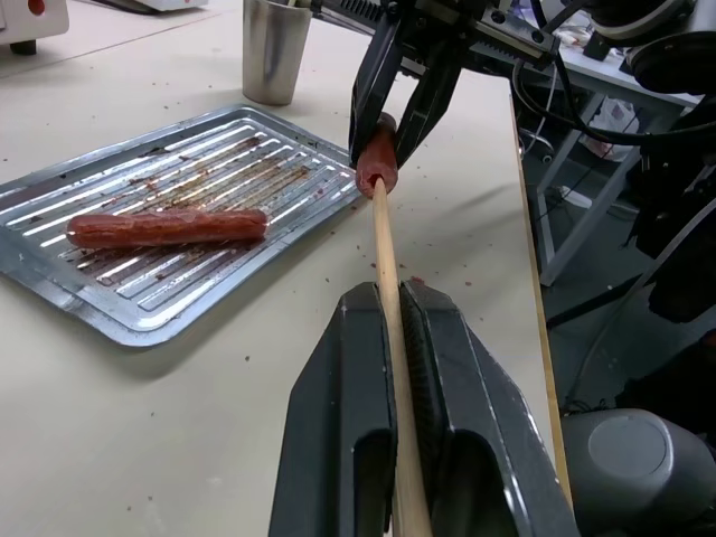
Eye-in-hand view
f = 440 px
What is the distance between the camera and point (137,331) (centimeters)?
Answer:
17.7 cm or so.
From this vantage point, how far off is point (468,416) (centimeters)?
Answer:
I'd estimate 6.1 cm.
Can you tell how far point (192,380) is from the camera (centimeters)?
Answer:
Looks like 17.4 cm.
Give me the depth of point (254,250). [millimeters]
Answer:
Depth: 230 mm.
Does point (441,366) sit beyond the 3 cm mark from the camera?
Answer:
Yes.
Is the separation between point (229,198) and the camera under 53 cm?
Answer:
Yes.
